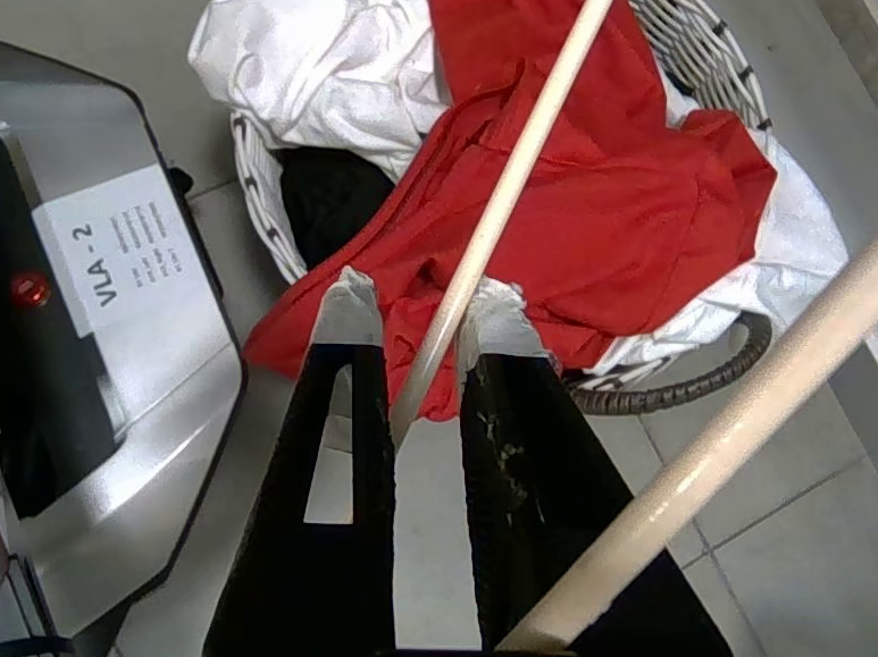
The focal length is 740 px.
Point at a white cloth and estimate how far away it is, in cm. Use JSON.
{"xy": [310, 53], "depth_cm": 47.0}
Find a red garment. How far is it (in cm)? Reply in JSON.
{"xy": [638, 209], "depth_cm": 41.0}
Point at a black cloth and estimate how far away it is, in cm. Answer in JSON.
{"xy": [335, 184], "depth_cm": 52.0}
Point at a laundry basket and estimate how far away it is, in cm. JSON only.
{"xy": [694, 44], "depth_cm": 53.9}
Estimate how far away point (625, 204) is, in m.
0.409
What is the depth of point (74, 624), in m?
0.494
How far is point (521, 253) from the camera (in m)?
0.402
